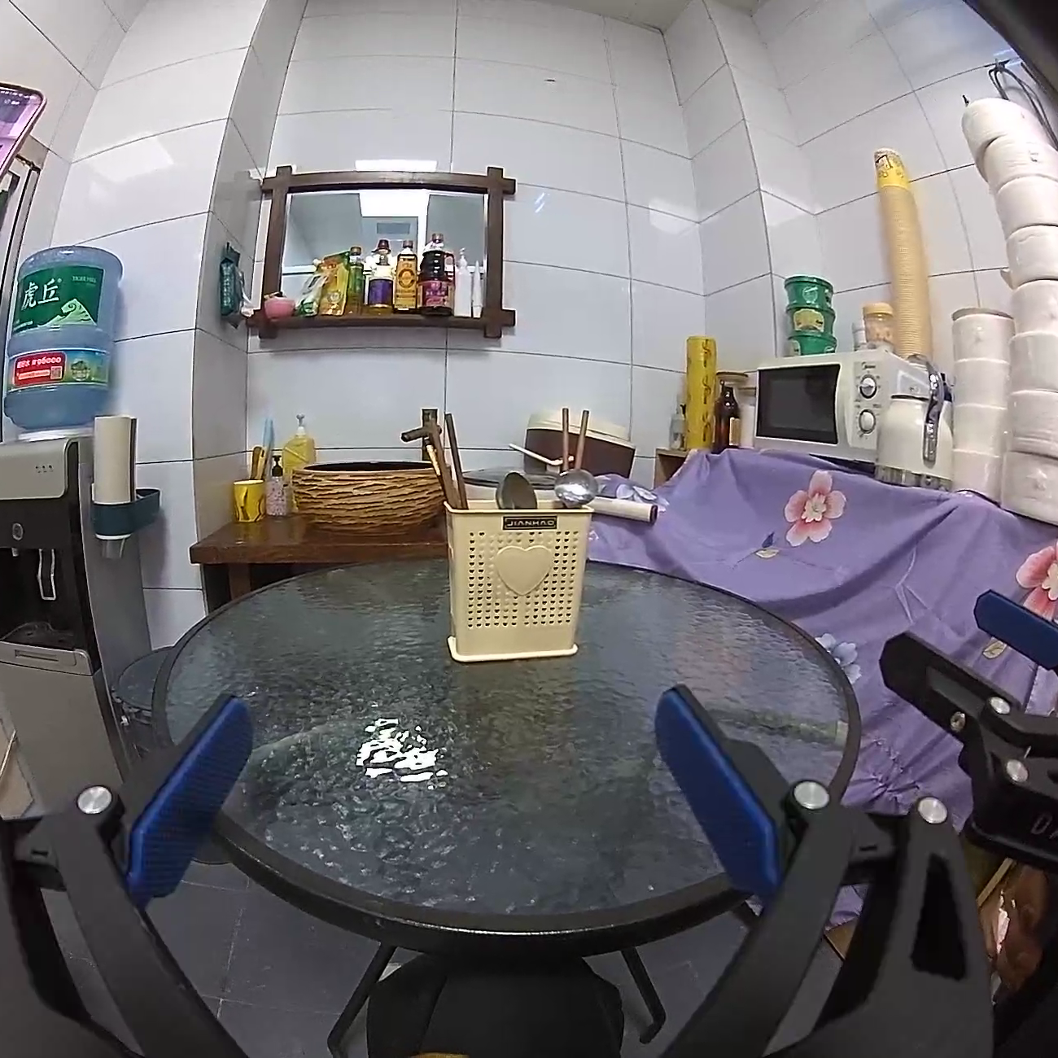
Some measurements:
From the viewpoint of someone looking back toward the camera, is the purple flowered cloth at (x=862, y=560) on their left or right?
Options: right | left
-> left
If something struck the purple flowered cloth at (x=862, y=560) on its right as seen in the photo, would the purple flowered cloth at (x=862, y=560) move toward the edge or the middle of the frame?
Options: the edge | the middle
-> the middle
